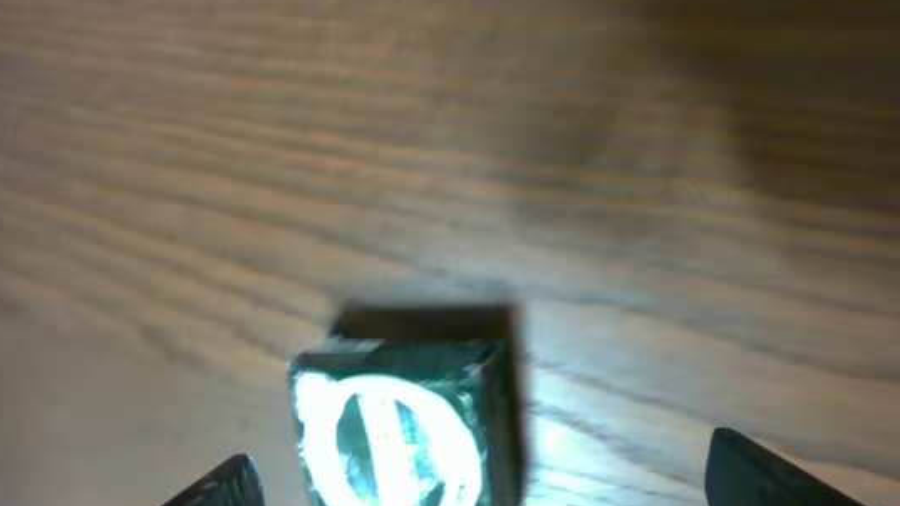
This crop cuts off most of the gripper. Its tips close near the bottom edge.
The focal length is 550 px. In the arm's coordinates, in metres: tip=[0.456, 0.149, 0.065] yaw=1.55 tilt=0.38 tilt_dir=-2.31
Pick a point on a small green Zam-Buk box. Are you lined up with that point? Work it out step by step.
Small green Zam-Buk box: pixel (403, 407)
Going straight down, the gripper lands at: (540, 362)
Error right in the picture ≈ -0.034 m
Error up in the picture ≈ -0.008 m
Picture right, in the arm's axes = (cos(yaw), sin(yaw)) = (cos(1.55), sin(1.55)) = (0.021, 1.000)
Picture up, in the arm's axes = (-sin(yaw), cos(yaw)) = (-1.000, 0.021)
Move = error right · picture right + error up · picture up = -0.034 · (0.021, 1.000) + (-0.008) · (-1.000, 0.021) = (0.007, -0.034) m
New position = tip + move = (0.456, 0.149) + (0.007, -0.034) = (0.463, 0.115) m
Distance to move = √(0.007² + (-0.034)²) = 0.035 m
Lined up (within 0.02 m)? 0.035 ≥ 0.02, so no
